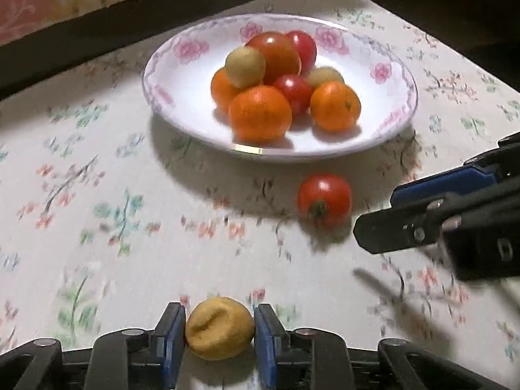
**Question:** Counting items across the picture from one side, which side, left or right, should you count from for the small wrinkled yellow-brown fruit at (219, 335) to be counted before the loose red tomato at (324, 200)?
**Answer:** left

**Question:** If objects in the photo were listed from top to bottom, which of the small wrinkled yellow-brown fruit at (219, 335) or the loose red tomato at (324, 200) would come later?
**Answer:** the small wrinkled yellow-brown fruit

